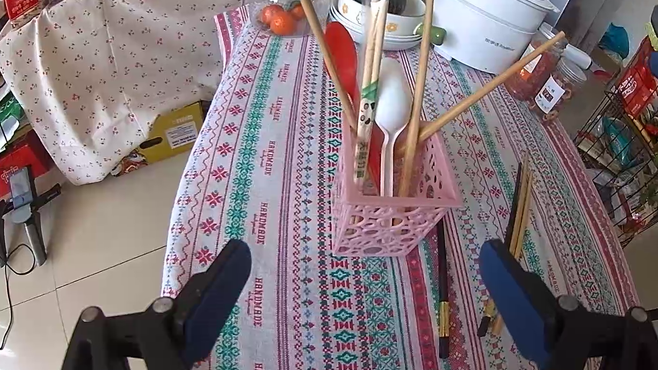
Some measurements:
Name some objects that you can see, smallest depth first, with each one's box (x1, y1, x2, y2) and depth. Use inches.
1. red spoon: [324, 21, 383, 188]; 6.8 in
2. white plastic spoon: [375, 58, 412, 197]; 7.7 in
3. pink plastic basket: [332, 130, 462, 257]; 7.8 in
4. wooden chopstick: [396, 31, 565, 157]; 8.3 in
5. black chopstick: [437, 218, 450, 359]; 8.8 in
6. black chopstick: [477, 162, 524, 338]; 8.9 in
7. glass jar: [528, 58, 587, 123]; 14.8 in
8. orange fruit: [259, 3, 284, 26]; 15.6 in
9. orange fruit: [269, 11, 297, 36]; 15.9 in
10. white bowl: [329, 7, 421, 51]; 16.9 in
11. glass jar: [505, 23, 568, 101]; 17.9 in

